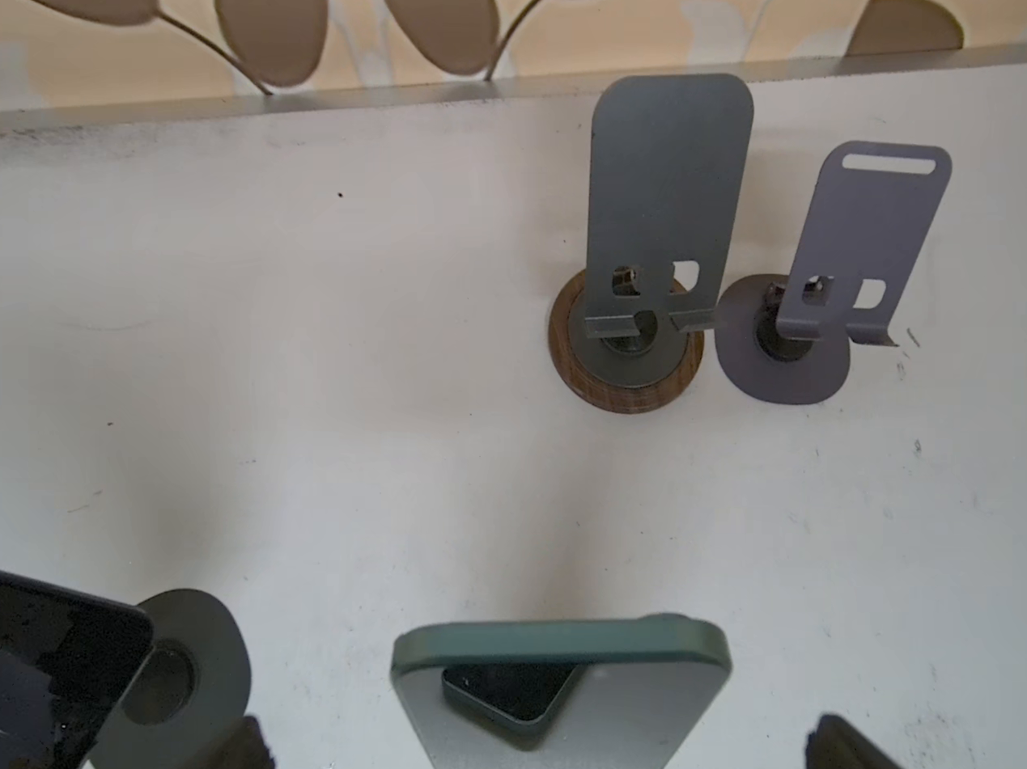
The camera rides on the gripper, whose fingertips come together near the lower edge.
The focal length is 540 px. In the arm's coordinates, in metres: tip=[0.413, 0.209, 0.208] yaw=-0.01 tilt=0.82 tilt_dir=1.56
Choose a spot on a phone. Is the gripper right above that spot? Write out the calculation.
Phone: at (558, 642)
Going straight down, the gripper lands at: (529, 691)
Error right in the image ≈ 0.005 m
Error up in the image ≈ 0.017 m
Image right, in the arm's axes = (cos(yaw), sin(yaw)) = (cos(-0.01), sin(-0.01)) = (1.000, -0.010)
Image up, in the arm's axes = (-sin(yaw), cos(yaw)) = (0.010, 1.000)
Move = error right * image right + error up * image up = 0.005 * (1.000, -0.010) + 0.017 * (0.010, 1.000) = (0.005, 0.017) m
Target = tip + move = (0.413, 0.209) + (0.005, 0.017) = (0.418, 0.226) m
Length of the move = sqrt(0.005^2 + 0.017^2) = 0.018 m
Lined up (within 0.02 m)? 0.018 < 0.02, so yes
